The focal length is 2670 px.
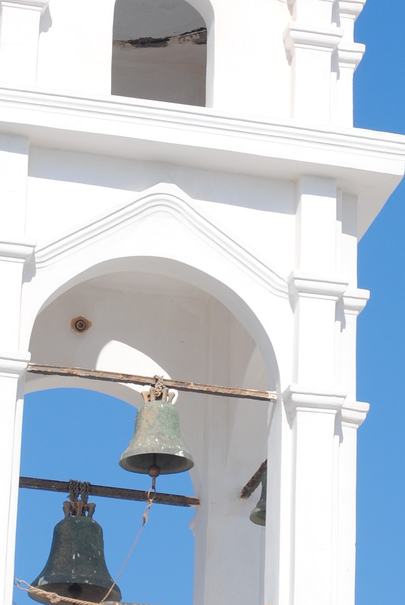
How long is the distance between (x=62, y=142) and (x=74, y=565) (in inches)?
107

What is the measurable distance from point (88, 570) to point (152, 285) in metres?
2.68

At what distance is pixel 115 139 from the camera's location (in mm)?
17007

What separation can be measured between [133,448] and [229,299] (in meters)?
1.15

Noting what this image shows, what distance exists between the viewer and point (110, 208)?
1707 centimetres

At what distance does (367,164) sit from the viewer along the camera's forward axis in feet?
57.0

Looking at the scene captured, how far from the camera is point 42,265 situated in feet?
55.0

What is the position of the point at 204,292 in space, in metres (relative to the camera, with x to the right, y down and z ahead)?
(0.02, -0.07, 19.13)

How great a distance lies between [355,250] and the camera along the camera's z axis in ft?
57.6

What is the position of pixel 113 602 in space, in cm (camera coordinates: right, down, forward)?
(-55, 186, 1659)

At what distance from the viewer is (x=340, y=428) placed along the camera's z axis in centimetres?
1686

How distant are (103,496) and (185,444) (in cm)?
71

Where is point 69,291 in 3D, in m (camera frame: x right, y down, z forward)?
(-0.95, -0.08, 18.95)

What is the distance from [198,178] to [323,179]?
813mm

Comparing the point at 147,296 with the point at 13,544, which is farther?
the point at 147,296

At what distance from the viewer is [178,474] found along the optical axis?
18.1 m

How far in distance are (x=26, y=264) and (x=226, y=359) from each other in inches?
109

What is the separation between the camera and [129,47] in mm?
20031

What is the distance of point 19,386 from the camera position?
16422mm
